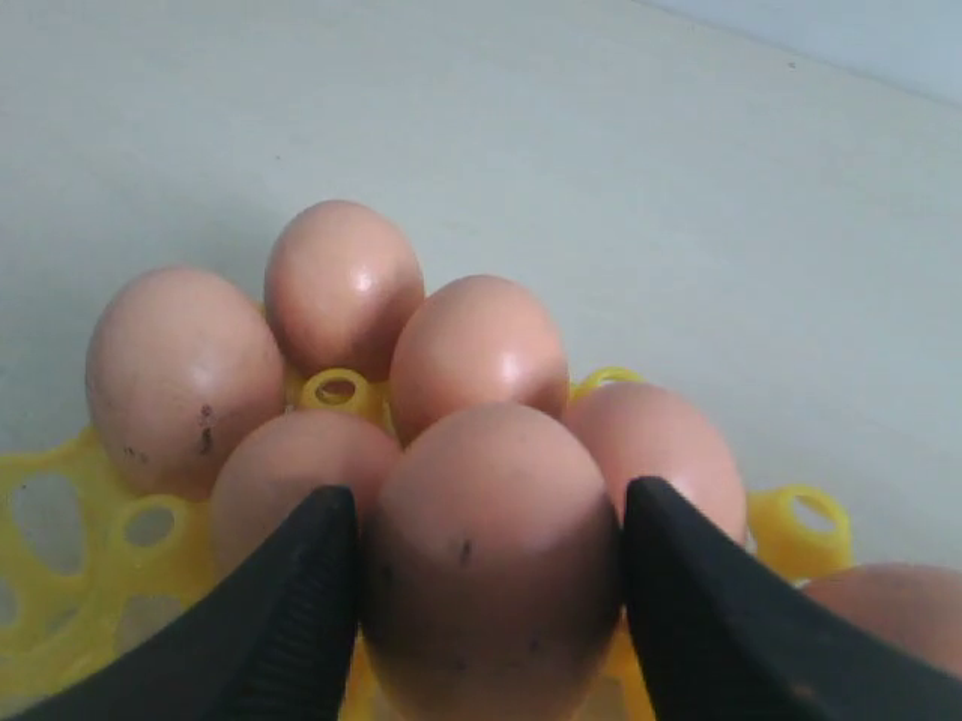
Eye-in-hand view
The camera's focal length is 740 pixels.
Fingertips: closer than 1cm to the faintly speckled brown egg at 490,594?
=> no
